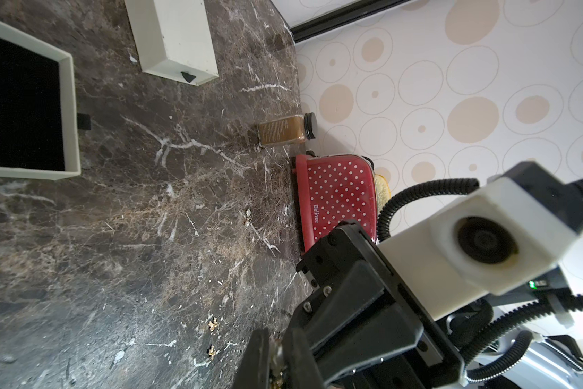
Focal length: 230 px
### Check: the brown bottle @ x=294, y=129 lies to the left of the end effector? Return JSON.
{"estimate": false}

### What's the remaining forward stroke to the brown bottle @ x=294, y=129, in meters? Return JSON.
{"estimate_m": 0.362}

